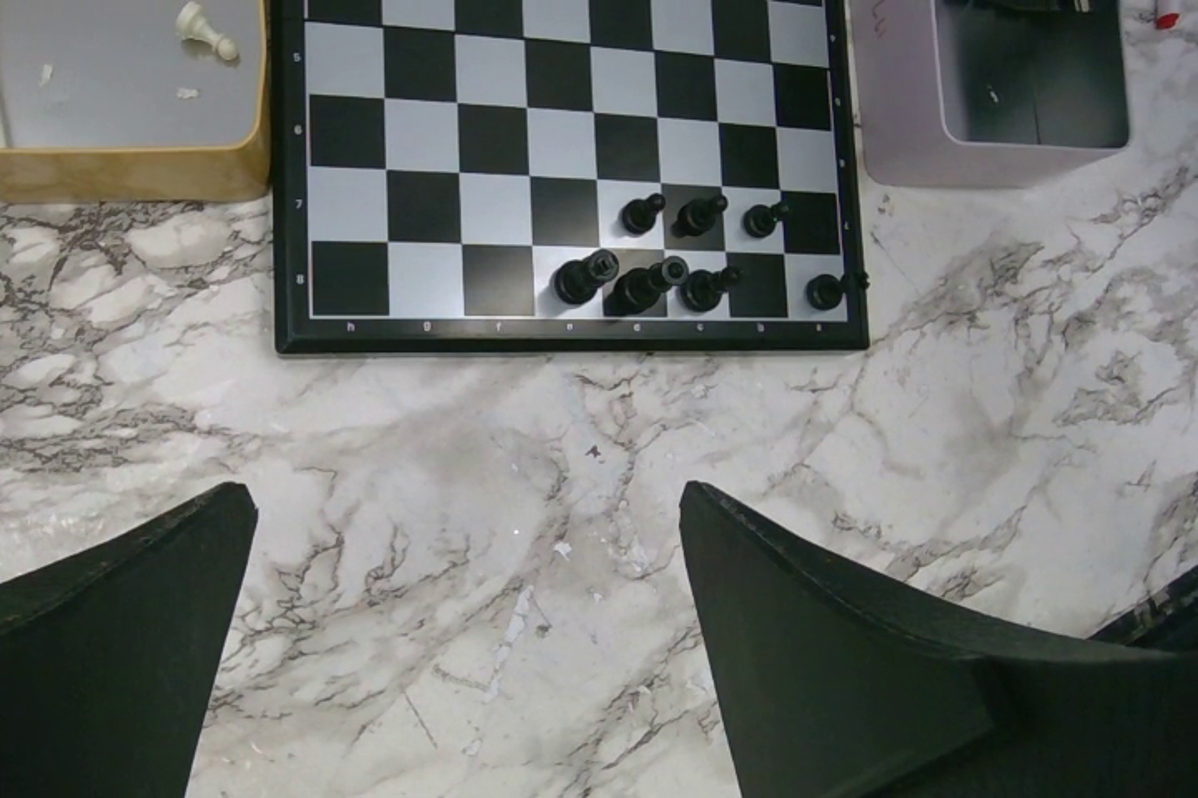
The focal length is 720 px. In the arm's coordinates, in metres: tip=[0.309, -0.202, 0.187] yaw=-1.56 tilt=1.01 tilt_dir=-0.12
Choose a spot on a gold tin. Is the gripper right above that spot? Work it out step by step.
Gold tin: pixel (87, 167)
Spot straight below the gripper: (397, 496)
Gap right in the picture ≈ -0.119 m
Gap up in the picture ≈ 0.120 m
Picture right, in the arm's axes = (cos(yaw), sin(yaw)) = (cos(-1.56), sin(-1.56)) = (0.011, -1.000)
Picture up, in the arm's axes = (-sin(yaw), cos(yaw)) = (1.000, 0.011)
Move = gap right × picture right + gap up × picture up = -0.119 × (0.011, -1.000) + 0.120 × (1.000, 0.011) = (0.119, 0.120) m
Goal = tip + move = (0.309, -0.202) + (0.119, 0.120) = (0.428, -0.082) m
Length of the move = √(0.119² + 0.120²) = 0.169 m
Lined up (within 0.02 m)? 0.169 ≥ 0.02, so no
